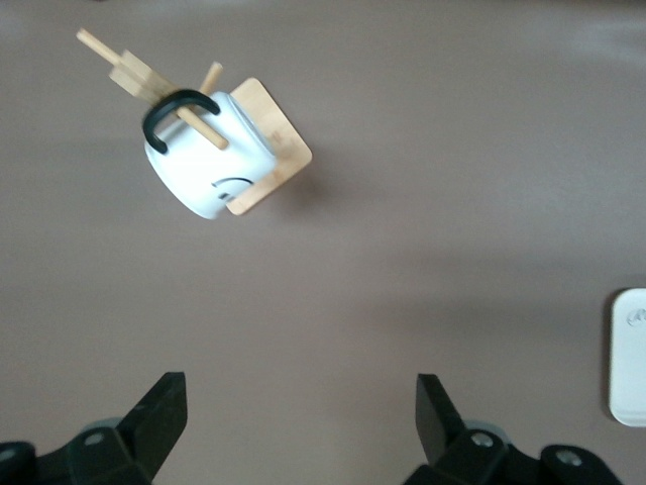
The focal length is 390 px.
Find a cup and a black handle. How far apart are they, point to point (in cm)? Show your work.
Cup: at (205, 176), depth ~ 33.3 cm
Black handle: at (180, 98), depth ~ 30.4 cm
Difference in the image plane ~ 5.7 cm
Depth difference = 33.3 - 30.4 = 2.9 cm
Straight-line distance = sqrt(difference in the image plane**2 + depth difference**2) = sqrt(5.7**2 + 2.9**2) = 6.4 cm
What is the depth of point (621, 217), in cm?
60.4
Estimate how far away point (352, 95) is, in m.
0.615
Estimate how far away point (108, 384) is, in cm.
67.5
